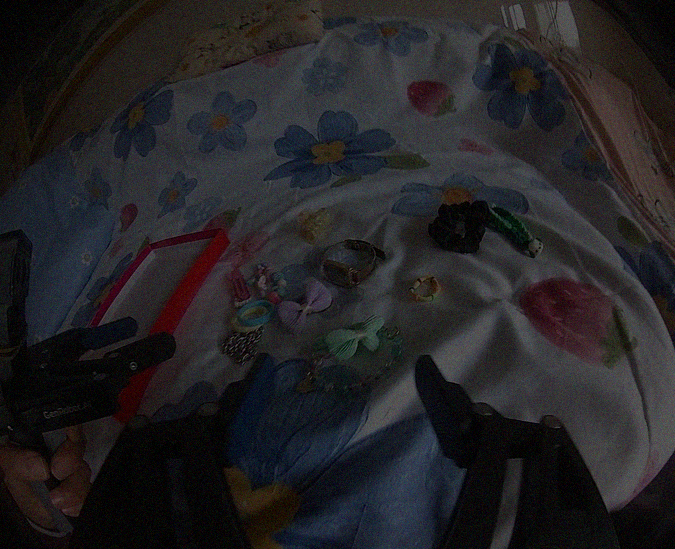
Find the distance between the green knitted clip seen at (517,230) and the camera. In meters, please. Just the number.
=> 0.223
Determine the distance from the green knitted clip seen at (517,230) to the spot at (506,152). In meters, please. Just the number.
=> 0.345
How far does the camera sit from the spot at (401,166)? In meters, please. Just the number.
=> 0.414
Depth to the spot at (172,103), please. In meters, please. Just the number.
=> 0.428
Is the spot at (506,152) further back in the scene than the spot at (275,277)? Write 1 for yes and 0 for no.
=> 1
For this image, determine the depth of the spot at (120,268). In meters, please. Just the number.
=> 0.468
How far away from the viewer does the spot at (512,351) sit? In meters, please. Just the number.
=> 0.138
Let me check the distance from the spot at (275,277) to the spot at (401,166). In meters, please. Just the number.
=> 0.305
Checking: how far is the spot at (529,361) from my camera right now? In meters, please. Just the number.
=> 0.128
